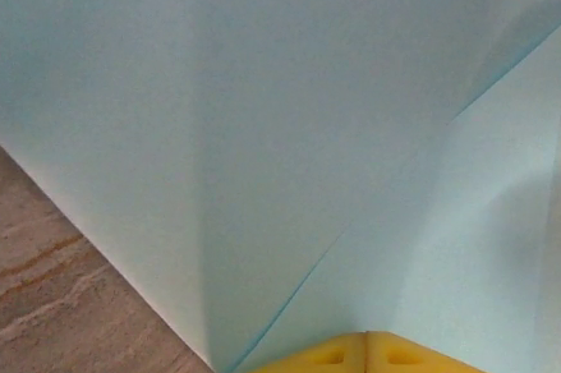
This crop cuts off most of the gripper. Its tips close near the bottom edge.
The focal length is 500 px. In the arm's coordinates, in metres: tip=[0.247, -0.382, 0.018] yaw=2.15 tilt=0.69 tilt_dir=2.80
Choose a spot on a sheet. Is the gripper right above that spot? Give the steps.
Sheet: pixel (260, 96)
Spot straight below the gripper: (359, 359)
Offset right in the picture: about -0.019 m
Offset up in the picture: about 0.048 m
Picture right, in the arm's axes = (cos(yaw), sin(yaw)) = (cos(2.15), sin(2.15)) = (-0.547, 0.837)
Picture up, in the arm's axes = (-sin(yaw), cos(yaw)) = (-0.837, -0.547)
Move = offset right * picture right + offset up * picture up = -0.019 * (-0.547, 0.837) + 0.048 * (-0.837, -0.547) = (-0.030, -0.042) m
New position = tip + move = (0.247, -0.382) + (-0.030, -0.042) = (0.217, -0.424) m
Distance to move = sqrt((-0.030)^2 + (-0.042)^2) = 0.052 m
Lined up (within 0.02 m)? 0.052 >= 0.02, so no
